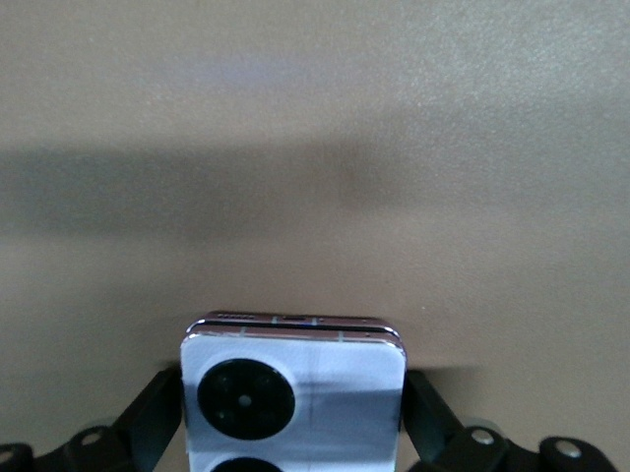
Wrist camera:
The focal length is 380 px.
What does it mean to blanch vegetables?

Boil briefly, then cool in ice water

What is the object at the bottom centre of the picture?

It is a pale phone that looks like a folding model, with round black camera lenses.

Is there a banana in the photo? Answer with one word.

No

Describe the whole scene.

A pale phone with large round black lenses sits between two black gripper fingers at the bottom of the view. Behind it is a plain greyish-beige surface with soft shadows across it and a brighter patch at the upper right.

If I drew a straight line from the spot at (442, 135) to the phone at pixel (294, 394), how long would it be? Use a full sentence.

distance from the spot at (442, 135) to the phone at pixel (294, 394) is roughly 0.092 meters

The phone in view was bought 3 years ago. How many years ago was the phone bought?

The phone was bought 3 years ago.

